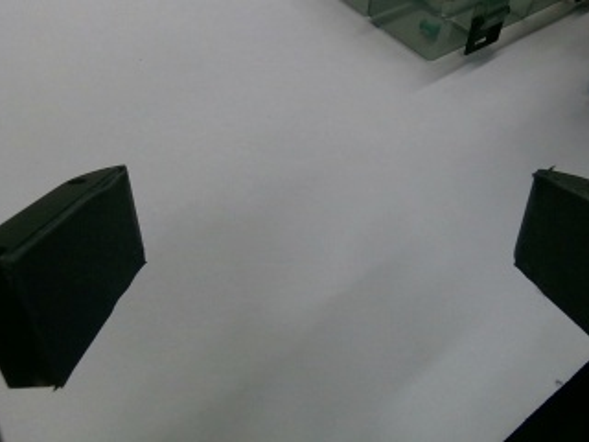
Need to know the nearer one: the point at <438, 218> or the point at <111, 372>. The point at <111, 372> is in front.
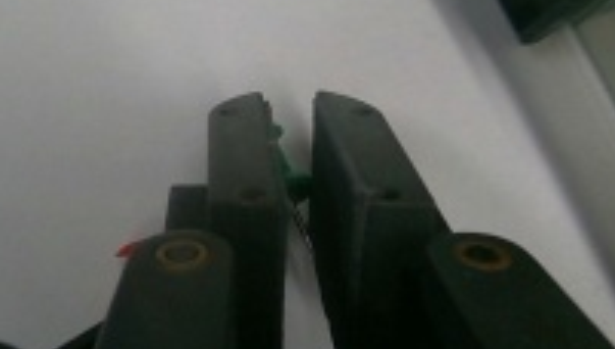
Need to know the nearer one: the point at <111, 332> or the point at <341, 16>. The point at <111, 332> is in front.
